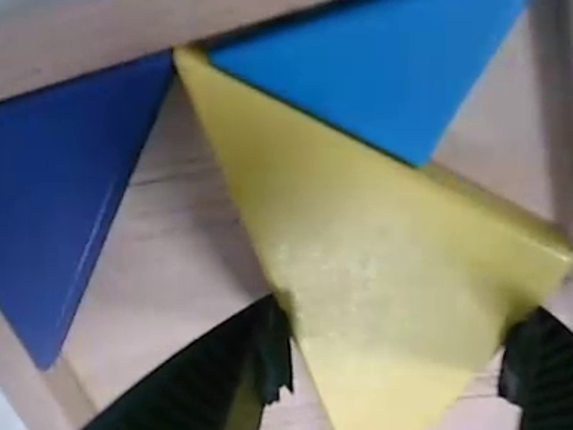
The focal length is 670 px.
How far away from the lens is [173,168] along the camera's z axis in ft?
0.392

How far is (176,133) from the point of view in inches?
4.56

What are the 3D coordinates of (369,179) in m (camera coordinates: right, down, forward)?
(0.014, -0.006, 0.109)

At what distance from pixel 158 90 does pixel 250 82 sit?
0.015 m

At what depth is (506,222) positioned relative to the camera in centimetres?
11.0

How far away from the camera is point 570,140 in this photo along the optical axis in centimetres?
10.8

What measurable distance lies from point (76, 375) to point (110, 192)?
50 millimetres

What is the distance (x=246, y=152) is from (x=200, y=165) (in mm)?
13

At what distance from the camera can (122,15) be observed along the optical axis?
10.3cm

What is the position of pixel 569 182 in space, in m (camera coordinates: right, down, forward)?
(0.048, -0.006, 0.112)

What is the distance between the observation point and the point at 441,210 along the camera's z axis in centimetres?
11.0

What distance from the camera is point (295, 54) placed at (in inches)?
3.99

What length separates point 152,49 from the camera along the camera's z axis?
0.104 metres

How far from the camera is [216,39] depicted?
0.104 m

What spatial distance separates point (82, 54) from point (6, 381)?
7.5 centimetres

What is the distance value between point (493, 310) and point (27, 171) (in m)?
0.084

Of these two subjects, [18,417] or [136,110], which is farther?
[18,417]

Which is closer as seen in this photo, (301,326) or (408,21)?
(408,21)

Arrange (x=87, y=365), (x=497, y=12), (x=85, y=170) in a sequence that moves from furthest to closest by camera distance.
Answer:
(x=87, y=365), (x=85, y=170), (x=497, y=12)

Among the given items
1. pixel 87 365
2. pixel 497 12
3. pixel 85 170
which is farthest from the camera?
pixel 87 365

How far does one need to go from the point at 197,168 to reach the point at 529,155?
0.057 meters

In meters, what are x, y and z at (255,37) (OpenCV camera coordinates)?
(-0.005, -0.027, 0.102)

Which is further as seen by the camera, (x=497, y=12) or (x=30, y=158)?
(x=30, y=158)
